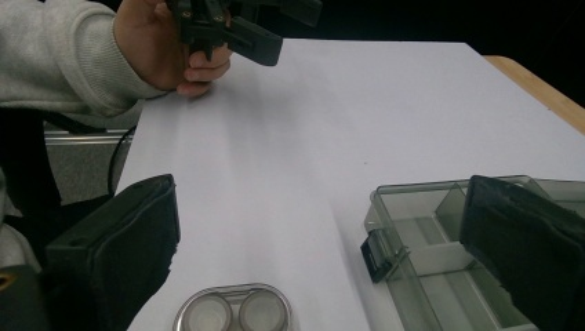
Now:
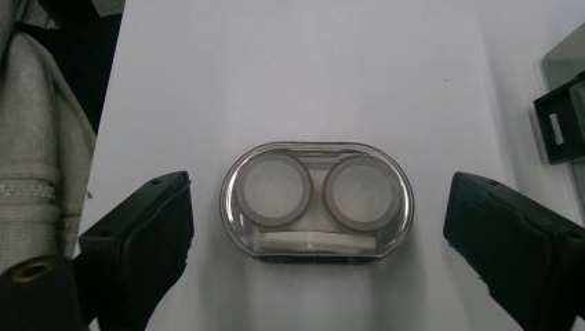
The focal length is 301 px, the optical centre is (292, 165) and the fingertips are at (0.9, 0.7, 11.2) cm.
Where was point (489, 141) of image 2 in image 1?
[341, 273]
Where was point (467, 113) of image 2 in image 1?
[327, 257]
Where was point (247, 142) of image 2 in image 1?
[192, 291]
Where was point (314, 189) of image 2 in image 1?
[233, 316]
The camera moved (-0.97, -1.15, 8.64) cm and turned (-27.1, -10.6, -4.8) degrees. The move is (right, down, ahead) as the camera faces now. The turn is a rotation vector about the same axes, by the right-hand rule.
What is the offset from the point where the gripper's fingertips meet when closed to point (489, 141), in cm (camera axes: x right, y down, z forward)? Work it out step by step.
Match in image 1: (341, 273)
Lens distortion: small
Without the rotation = (341, 273) rotated by (27.1, 10.6, 4.8) degrees = (394, 133)
Parallax in x = 394 - 489 = -95 px
Pixels from centre = 394 - 292 = 102 px
Depth = (focal length * move right - pixels from centre * move ahead) / parallax = (301 * (-0.97) - 102 * 8.64) / (-95) = (-291.97 - 881.28) / (-95) = -1173.25 / (-95) = 12.3 cm
Right of the camera = (x - centre x) * depth / focal length = (489 - 292) * 12.3 / 301 = 8.1 cm
Down from the camera = (y - centre y) * depth / focal length = (141 - 165) * 12.3 / 301 = -1.0 cm
Offset = (right, down, depth) - fingertips = (8.1, -1.0, 12.3) - (0.9, 0.7, 11.2) = (7.2, -1.7, 1.1) cm
Would closing now pinch that exact spot? no
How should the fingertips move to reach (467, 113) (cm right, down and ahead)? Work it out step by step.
Match in image 1: (327, 257)
Lens distortion: small
Without the rotation = (327, 257) rotated by (27.1, 10.6, 4.8) degrees = (382, 117)
Parallax in x = 382 - 467 = -85 px
Pixels from centre = 382 - 292 = 90 px
Depth = (focal length * move right - pixels from centre * move ahead) / parallax = (301 * (-0.97) - 90 * 8.64) / (-85) = (-291.97 - 777.6) / (-85) = -1069.57 / (-85) = 12.6 cm
Right of the camera = (x - centre x) * depth / focal length = (467 - 292) * 12.6 / 301 = 7.3 cm
Down from the camera = (y - centre y) * depth / focal length = (113 - 165) * 12.6 / 301 = -2.2 cm
Offset = (right, down, depth) - fingertips = (7.3, -2.2, 12.6) - (0.9, 0.7, 11.2) = (6.4, -2.9, 1.4) cm
Would closing now pinch that exact spot? no
